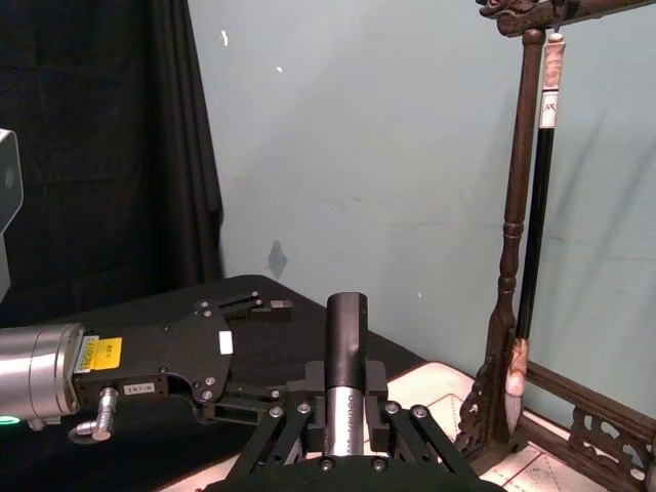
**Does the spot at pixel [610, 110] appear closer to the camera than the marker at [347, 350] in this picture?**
No

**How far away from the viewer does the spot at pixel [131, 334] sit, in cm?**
27.7

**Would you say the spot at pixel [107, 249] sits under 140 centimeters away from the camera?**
Yes

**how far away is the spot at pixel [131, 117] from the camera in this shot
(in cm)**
86.1

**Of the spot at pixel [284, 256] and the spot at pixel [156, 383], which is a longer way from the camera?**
spot at pixel [284, 256]

